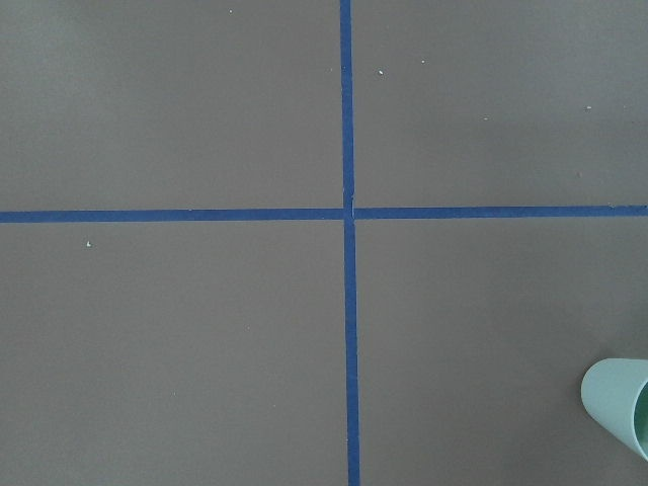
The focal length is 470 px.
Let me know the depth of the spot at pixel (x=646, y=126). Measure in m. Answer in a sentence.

Relative to the camera, the spot at pixel (x=646, y=126) sits at a depth of 0.421 metres.

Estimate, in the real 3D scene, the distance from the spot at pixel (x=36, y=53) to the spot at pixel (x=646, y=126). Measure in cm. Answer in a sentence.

The distance of the spot at pixel (x=36, y=53) from the spot at pixel (x=646, y=126) is about 54.9 centimetres.

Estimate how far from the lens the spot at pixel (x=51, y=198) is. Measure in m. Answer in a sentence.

Looking through the camera, the spot at pixel (x=51, y=198) is about 0.407 metres away.

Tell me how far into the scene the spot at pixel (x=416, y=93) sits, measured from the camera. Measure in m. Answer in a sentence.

From the lens, the spot at pixel (x=416, y=93) is about 0.419 metres away.

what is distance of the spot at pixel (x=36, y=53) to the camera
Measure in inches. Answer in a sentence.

The spot at pixel (x=36, y=53) sits 16.3 inches from the camera.

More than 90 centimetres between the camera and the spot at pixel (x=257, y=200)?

no

